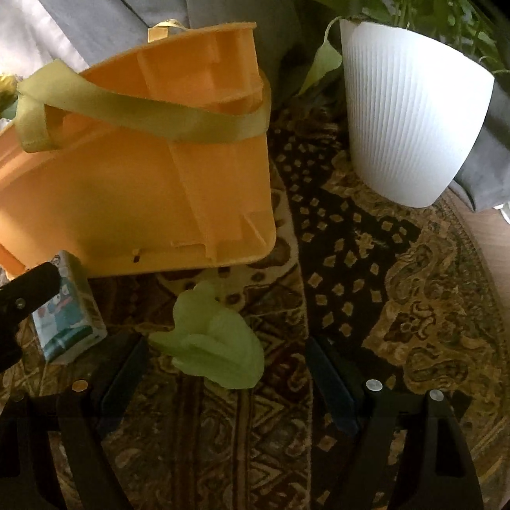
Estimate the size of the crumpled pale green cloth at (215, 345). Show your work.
Real span ≈ 5.4 cm
Edges: (173, 306), (256, 384)
Span in pixels = sqrt((256 - 173)^2 + (384 - 306)^2) = 114 px
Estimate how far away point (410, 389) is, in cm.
10.0
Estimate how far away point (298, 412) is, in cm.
11.1
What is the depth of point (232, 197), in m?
0.130
